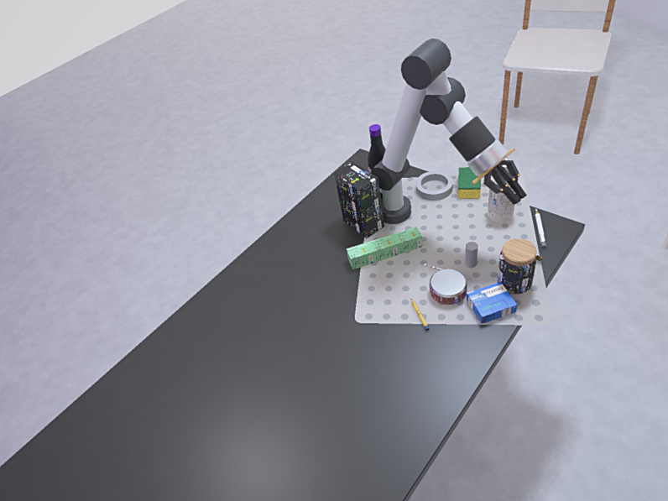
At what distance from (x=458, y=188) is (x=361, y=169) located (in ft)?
0.94

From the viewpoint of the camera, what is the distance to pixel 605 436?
1.61 metres

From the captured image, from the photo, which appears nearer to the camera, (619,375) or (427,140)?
(619,375)

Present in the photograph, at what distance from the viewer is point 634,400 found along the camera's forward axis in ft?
5.48

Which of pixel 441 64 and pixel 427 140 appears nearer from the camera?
pixel 441 64

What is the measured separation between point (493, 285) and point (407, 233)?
9.96 inches

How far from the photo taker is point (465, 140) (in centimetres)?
103.9

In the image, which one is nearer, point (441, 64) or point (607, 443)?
point (441, 64)

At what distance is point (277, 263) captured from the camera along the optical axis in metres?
1.32

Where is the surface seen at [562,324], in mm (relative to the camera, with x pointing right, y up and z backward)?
(874, -282, -1909)

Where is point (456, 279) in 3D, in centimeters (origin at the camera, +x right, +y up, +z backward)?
(28.2, -6.7, -114.4)

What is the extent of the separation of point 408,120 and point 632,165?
188.1 centimetres

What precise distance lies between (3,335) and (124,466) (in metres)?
1.76

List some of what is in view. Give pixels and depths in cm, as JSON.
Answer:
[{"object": "sponge", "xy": [466, 184], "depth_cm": 135.9}, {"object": "box", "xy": [359, 199], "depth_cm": 123.4}]

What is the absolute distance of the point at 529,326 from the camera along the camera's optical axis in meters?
1.93

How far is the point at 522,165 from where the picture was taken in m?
2.58

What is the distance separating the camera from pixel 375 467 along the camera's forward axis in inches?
36.23

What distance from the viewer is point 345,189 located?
1270mm
